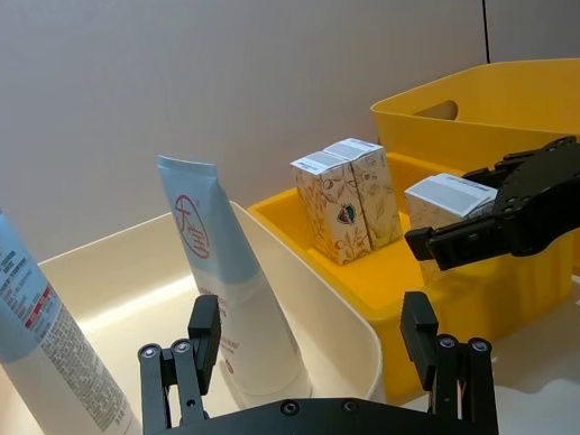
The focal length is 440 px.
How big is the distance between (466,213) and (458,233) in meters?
0.04

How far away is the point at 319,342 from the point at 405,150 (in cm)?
23.8

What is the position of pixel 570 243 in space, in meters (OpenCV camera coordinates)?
(0.192, 0.018, 0.296)

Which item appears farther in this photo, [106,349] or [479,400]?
[106,349]

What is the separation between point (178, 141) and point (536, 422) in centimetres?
38.6

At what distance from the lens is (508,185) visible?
0.23 metres

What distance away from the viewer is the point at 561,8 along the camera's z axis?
59.7cm

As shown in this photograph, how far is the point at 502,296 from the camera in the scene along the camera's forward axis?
279mm

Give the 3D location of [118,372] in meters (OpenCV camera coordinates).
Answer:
(-0.148, 0.135, 0.380)

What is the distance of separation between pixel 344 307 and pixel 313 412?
129 mm

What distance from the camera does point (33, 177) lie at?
0.42 meters

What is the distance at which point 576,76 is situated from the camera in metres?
0.47

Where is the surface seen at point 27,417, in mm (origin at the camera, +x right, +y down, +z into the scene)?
(-208, 159, 347)

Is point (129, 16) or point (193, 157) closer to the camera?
point (129, 16)

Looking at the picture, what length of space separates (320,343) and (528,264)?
0.498 feet

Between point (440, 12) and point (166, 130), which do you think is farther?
point (440, 12)

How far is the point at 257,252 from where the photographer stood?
0.42 metres

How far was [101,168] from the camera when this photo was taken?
1.441 feet

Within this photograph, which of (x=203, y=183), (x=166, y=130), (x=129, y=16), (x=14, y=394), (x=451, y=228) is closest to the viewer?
(x=203, y=183)

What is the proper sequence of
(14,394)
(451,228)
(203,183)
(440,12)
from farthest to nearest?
(440,12) > (14,394) > (451,228) > (203,183)

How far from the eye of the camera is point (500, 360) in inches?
11.21

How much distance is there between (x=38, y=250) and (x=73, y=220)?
45 millimetres

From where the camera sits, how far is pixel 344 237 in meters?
0.42
